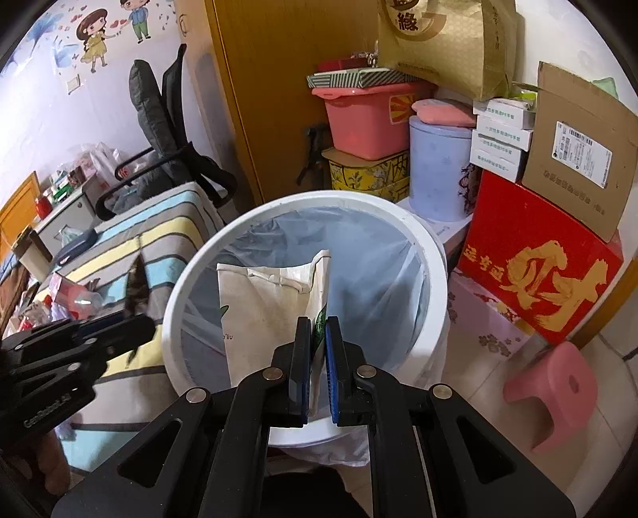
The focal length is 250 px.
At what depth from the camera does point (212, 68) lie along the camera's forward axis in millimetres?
472

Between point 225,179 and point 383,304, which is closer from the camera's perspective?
point 383,304

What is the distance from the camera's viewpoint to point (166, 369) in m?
0.164

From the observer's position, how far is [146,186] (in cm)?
50.9

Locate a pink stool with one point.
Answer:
[554,395]

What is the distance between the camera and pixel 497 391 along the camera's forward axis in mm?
483

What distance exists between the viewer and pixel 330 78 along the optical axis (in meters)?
0.472

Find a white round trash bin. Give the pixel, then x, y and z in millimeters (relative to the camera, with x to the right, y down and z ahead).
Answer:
(175,318), at (-124, 50, 195)

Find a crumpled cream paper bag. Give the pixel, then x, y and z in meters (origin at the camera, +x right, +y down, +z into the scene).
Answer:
(270, 306), at (-0.023, 0.023, 0.130)

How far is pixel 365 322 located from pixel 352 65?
615 mm

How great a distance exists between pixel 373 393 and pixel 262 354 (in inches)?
3.12

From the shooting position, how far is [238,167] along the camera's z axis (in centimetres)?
69.1

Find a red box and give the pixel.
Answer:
(538, 271)

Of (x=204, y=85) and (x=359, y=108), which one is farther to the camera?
(x=204, y=85)

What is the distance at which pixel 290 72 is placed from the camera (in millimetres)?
514

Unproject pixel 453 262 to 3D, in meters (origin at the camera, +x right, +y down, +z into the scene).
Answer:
(0.406, -0.005, 0.623)

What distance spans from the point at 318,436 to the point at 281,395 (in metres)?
0.061

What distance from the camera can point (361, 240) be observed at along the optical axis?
0.254 m

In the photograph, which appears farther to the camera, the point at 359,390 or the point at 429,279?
the point at 429,279

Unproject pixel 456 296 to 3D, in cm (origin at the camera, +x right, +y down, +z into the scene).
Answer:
(41.7, 9.4, 61.8)
